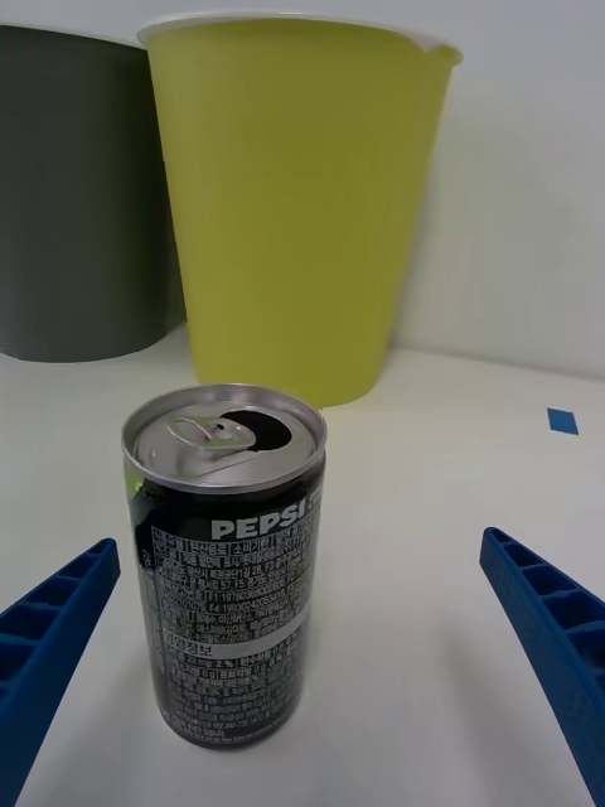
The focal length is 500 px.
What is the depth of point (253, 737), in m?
0.151
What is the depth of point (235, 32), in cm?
24.2
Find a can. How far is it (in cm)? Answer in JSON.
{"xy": [233, 555], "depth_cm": 11.3}
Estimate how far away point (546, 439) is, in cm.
34.3
